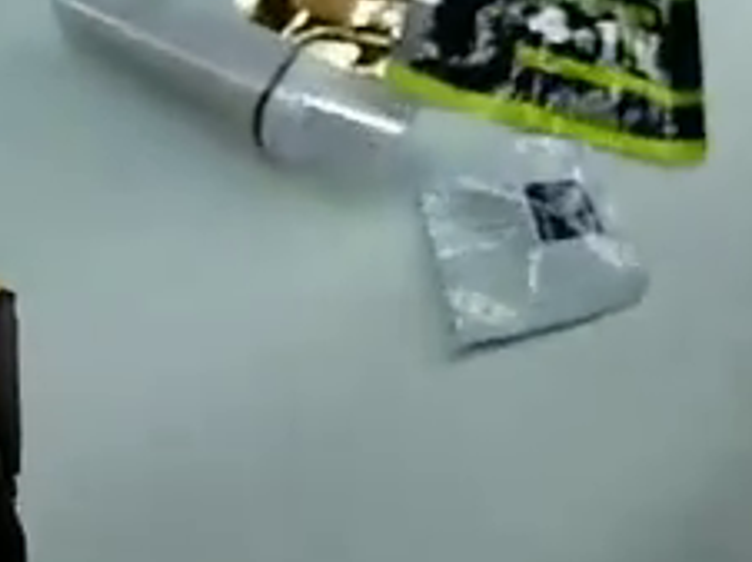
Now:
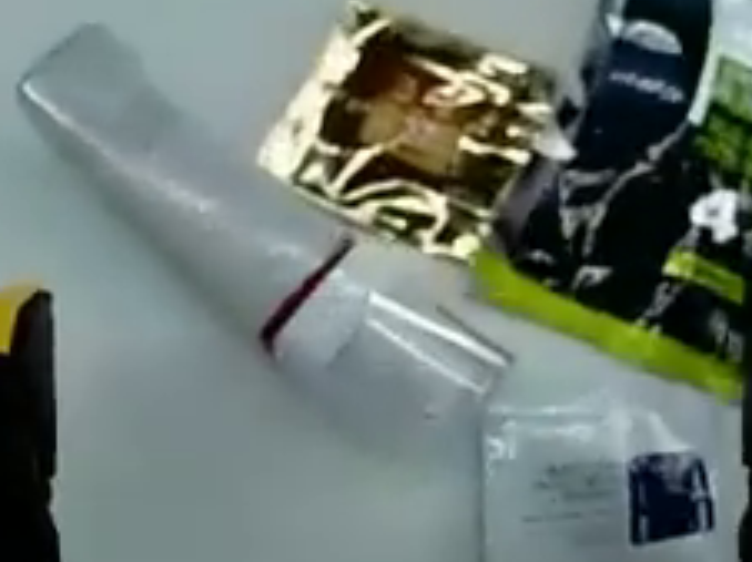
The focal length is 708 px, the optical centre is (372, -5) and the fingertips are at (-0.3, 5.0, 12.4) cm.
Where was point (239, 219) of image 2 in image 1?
[220, 56]
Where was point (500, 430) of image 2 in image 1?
[433, 187]
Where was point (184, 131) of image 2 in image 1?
[173, 3]
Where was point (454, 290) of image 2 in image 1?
[375, 94]
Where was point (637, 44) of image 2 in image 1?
out of view
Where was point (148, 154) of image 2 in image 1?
[150, 25]
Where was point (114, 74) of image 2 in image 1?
out of view
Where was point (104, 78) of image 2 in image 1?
out of view
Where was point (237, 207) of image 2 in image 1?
[218, 49]
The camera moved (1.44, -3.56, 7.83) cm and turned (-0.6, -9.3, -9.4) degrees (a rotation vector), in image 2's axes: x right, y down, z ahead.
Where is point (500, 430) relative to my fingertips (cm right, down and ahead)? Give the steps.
Match in image 1: (433, 187)
Lens distortion: too large to triangulate
Depth ≈ 13.2 cm
Right of the camera ≈ 2.8 cm
Down from the camera ≈ 9.5 cm
Offset = (right, down, depth) − fingertips = (2.8, 9.5, 13.2) − (-0.3, 5.0, 12.4) = (3.1, 4.5, 0.8) cm
Is that point where the fingertips would close? no
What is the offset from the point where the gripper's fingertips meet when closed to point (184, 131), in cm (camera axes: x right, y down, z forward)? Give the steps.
Match in image 1: (173, 3)
Lens distortion: small
Corrected for the turn = (173, 3) rotated by (0.6, 9.3, 9.4) degrees = (294, -27)
Shift in y = -27 − 131 = -158 px
Pixels from centre = -27 − (-5) = -22 px
Depth = (focal length × move down − pixels from centre × move ahead) ÷ shift = (708 × (-3.56) − (-22) × 7.83) ÷ (-158) = (-2520.48 − (-172.26)) ÷ (-158) = -2348.22 ÷ (-158) = 14.9 cm
Right of the camera ≈ -4.1 cm
Down from the camera ≈ 3.0 cm
Offset = (right, down, depth) − fingertips = (-4.1, 3.0, 14.9) − (-0.3, 5.0, 12.4) = (-3.8, -2.0, 2.5) cm
Is that point where the fingertips would close? no
